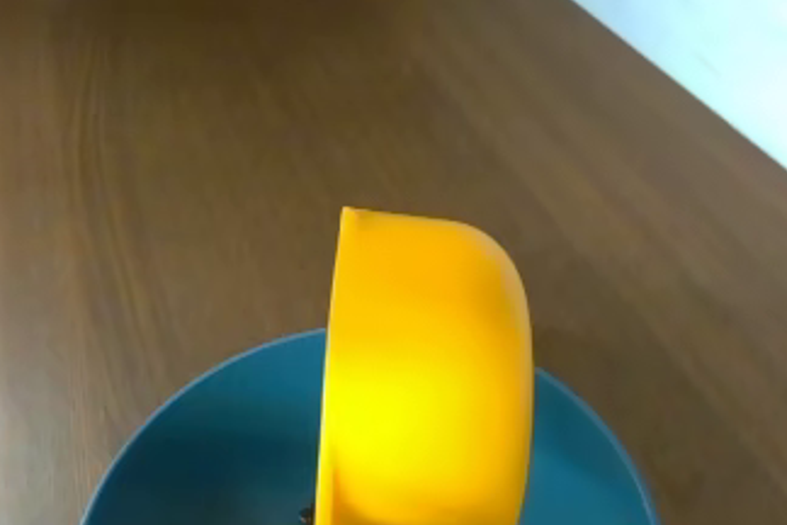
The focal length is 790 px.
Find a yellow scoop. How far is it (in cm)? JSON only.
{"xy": [428, 363], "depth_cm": 11.1}
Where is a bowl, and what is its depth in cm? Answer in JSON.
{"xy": [207, 484], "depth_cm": 28.3}
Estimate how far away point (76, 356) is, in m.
0.428
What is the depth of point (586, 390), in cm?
38.1
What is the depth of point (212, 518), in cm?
28.5
